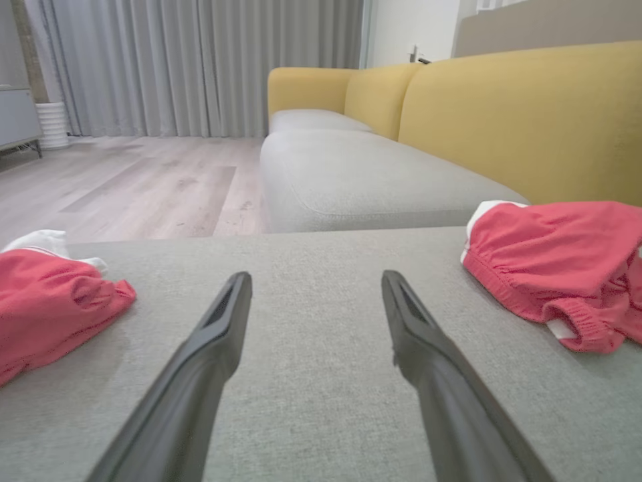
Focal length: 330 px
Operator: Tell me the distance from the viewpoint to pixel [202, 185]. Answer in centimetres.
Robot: 186.3 cm from the camera.
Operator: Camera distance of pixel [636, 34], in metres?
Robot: About 0.845 m.
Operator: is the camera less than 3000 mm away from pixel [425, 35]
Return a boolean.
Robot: True
